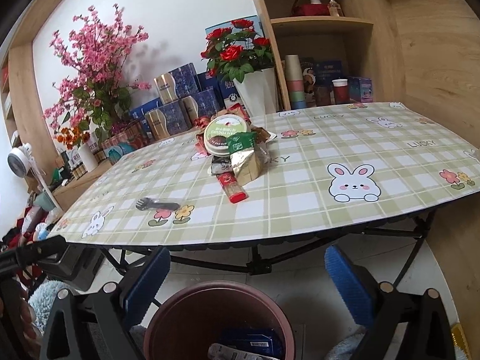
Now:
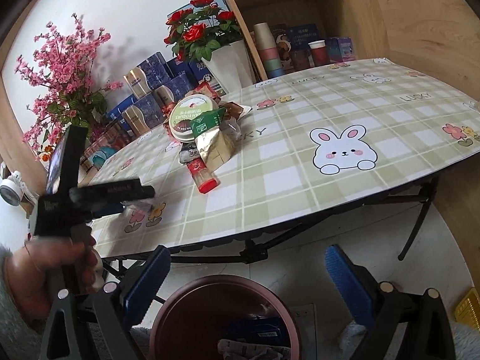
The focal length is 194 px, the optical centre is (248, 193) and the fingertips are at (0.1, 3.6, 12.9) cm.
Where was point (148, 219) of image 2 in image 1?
[176, 218]
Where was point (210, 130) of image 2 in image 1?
[245, 150]
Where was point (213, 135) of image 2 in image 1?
[247, 155]
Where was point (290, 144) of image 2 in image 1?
[310, 173]
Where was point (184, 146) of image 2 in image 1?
[216, 159]
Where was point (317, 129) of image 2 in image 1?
[333, 164]
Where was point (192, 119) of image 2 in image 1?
[227, 136]
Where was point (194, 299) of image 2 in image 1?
[194, 301]
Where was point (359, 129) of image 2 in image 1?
[368, 168]
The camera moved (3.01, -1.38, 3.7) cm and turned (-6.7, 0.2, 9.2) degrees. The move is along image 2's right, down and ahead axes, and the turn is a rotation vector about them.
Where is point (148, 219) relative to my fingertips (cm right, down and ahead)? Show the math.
Same point in image 1: (176, 218)
Lens distortion: too large to triangulate
Depth ~ 22.7 cm
Right of the camera ~ -13.0 cm
Down from the camera ~ 3.4 cm
From the fingertips = (right, down, depth) - fingertips = (-13.0, 3.4, 22.7) - (0.1, 3.6, 12.9) = (-13.1, -0.2, 9.8) cm
Between the fingers? no
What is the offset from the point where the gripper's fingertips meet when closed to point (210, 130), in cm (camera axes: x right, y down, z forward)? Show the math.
Same point in image 1: (245, 150)
Lens distortion: too large to triangulate
Depth ~ 23.2 cm
Right of the camera ~ -4.8 cm
Down from the camera ~ -8.0 cm
From the fingertips = (right, down, depth) - fingertips = (-4.8, -8.0, 23.2) - (0.1, 3.6, 12.9) = (-4.9, -11.6, 10.3) cm
Between the fingers? no
